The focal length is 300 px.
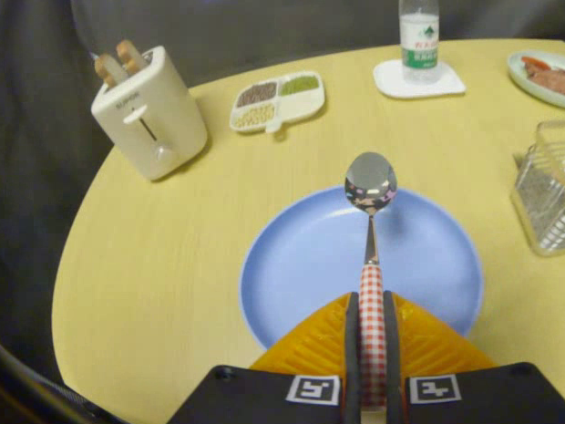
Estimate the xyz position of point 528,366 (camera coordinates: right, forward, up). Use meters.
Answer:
(0.062, 0.052, -0.055)

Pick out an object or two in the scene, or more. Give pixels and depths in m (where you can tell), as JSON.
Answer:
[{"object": "spoon", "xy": [370, 242]}, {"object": "divided snack tray", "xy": [277, 99], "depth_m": 0.463}, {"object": "toaster", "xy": [149, 110], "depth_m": 0.354}, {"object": "bottle", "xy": [419, 27], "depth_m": 0.319}, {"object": "blue plate", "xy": [305, 268], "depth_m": 0.277}]

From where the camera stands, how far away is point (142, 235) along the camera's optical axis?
38.9cm

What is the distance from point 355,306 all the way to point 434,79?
0.452 metres

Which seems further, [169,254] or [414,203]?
[169,254]

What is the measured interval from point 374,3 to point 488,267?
66.9 centimetres

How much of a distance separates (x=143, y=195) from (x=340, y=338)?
1.408 ft

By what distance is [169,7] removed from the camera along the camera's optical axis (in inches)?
21.43

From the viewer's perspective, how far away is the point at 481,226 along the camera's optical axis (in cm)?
24.3

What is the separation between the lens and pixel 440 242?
23.8 cm

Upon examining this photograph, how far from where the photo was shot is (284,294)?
0.266 m

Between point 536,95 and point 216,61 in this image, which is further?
point 216,61

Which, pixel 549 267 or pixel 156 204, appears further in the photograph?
pixel 156 204

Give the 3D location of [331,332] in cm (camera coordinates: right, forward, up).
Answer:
(1.6, 10.8, -5.5)

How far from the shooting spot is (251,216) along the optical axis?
13.66 inches

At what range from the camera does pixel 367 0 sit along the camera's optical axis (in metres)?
0.494

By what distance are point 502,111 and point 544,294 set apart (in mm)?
316

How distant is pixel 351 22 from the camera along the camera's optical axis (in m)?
0.554
